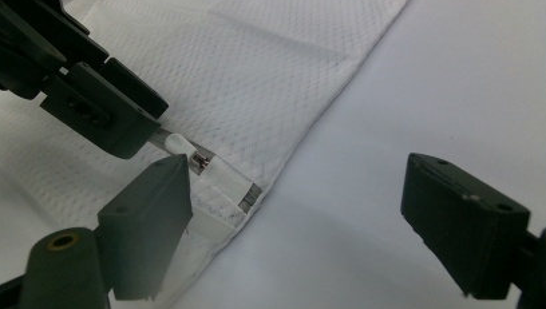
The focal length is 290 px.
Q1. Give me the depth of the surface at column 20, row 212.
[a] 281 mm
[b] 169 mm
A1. b

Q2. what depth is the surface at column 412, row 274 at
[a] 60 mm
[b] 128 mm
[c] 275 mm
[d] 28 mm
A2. b

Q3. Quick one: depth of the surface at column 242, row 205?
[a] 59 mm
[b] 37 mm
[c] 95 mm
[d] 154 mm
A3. d

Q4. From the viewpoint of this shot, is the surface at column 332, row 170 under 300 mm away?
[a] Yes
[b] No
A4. a

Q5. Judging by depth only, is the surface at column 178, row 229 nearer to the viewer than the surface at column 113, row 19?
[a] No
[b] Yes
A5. b

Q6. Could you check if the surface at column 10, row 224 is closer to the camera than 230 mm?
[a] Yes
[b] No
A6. a

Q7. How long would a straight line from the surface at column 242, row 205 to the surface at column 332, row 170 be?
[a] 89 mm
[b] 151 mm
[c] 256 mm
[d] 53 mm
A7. d

